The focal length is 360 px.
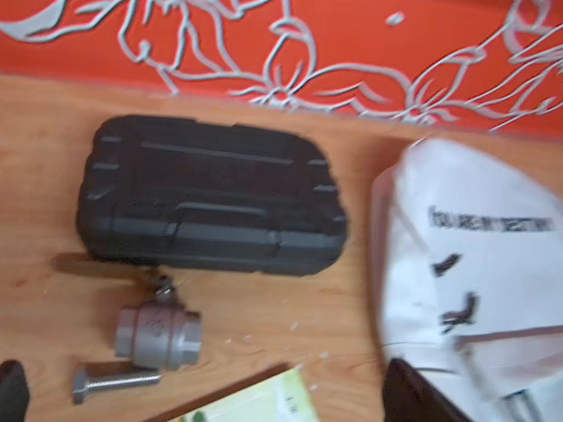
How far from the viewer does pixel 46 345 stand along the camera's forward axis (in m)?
0.268

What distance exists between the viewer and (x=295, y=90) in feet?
1.830

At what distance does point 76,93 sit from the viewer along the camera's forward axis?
16.58 inches

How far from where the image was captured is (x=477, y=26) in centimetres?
54.8

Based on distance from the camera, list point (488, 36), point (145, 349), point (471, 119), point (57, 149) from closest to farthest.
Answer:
point (145, 349)
point (57, 149)
point (488, 36)
point (471, 119)

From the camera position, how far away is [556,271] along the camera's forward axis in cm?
48.6

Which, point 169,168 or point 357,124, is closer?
point 169,168

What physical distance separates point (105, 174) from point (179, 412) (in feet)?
0.620

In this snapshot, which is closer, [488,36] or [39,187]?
[39,187]

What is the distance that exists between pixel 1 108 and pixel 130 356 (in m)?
0.327

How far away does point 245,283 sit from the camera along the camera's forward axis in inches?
14.36

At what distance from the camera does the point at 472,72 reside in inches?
23.93

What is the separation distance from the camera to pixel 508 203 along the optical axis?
1.703 ft

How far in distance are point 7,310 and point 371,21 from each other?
1.704 feet

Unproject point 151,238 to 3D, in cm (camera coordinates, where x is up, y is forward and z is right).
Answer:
(-2.1, 29.0, -10.8)

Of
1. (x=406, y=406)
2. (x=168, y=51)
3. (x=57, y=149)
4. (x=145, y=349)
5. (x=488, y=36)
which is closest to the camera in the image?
(x=406, y=406)

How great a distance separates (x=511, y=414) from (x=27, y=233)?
43.3 centimetres

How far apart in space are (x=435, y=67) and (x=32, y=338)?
0.604 meters

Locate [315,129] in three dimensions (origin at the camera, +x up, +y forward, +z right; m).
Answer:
(0.112, 0.538, 0.043)

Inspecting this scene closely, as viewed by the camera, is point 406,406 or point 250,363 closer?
point 406,406

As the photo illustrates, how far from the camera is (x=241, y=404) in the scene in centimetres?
29.8

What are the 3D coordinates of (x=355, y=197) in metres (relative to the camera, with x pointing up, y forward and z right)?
(0.018, 0.484, 0.085)

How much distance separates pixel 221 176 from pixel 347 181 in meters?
0.208
